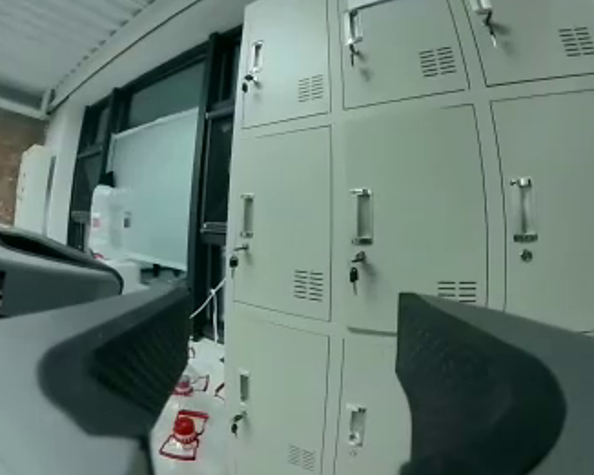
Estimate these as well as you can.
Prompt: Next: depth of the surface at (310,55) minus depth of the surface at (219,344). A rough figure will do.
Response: Around -90 cm

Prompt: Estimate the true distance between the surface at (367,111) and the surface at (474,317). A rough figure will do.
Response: Around 53 cm

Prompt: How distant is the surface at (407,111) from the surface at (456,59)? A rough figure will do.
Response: Around 15 cm

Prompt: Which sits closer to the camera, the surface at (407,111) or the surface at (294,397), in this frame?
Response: The surface at (407,111)

